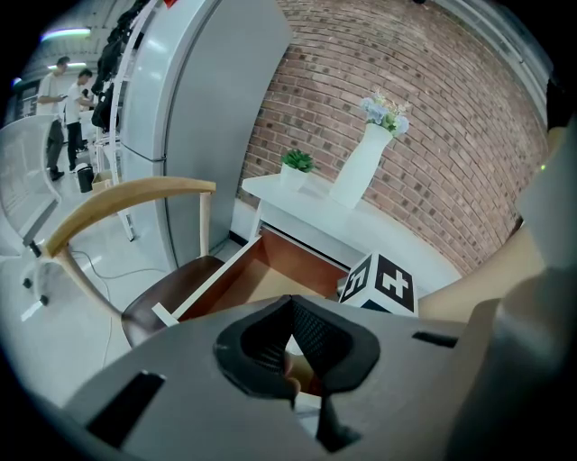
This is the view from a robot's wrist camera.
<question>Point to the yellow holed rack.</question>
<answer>I can't find the yellow holed rack in this picture.</answer>
<question>Could you estimate how far the drawer @ [257, 270] is from the camera? A rough figure will do.</question>
<answer>392mm</answer>
<question>How much distance lies between pixel [260, 232] and pixel [410, 246], point to point? A rough figure will do.</question>
<answer>507mm</answer>
<question>Pixel [317, 218] or pixel [343, 197]: which one is farther away from the camera?</question>
<answer>pixel [343, 197]</answer>
